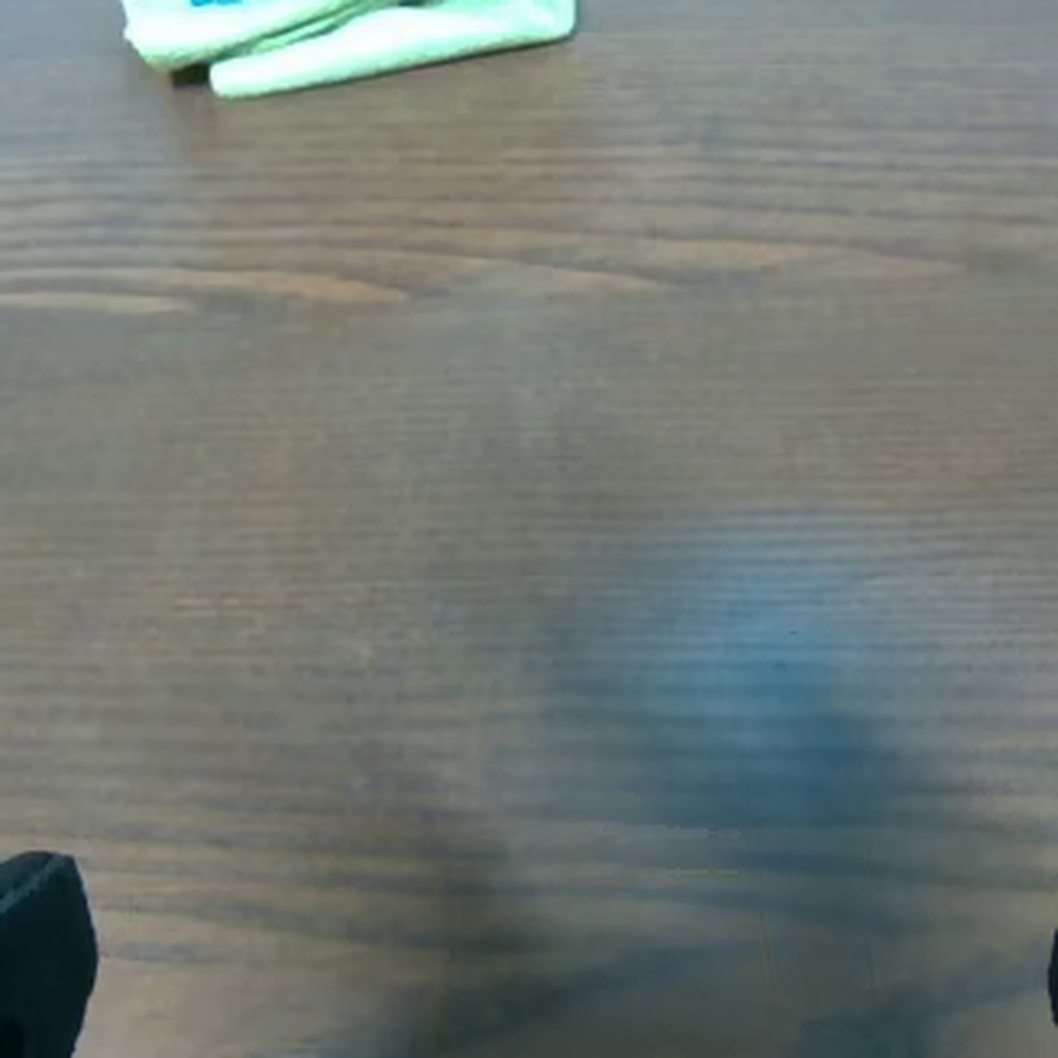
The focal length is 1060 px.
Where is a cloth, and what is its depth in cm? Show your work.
Location: (299, 21)
Edges: (127, 25), (571, 25)
Size in the image = 571 - 127 = 444 px
Actual size ≈ 15.0 cm
Depth = focal length × actual size / size in the image = 1060 × 15.0 / 444 = 35.8 cm
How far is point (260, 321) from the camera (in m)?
0.300
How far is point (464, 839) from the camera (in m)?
0.210
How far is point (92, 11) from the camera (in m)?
0.404
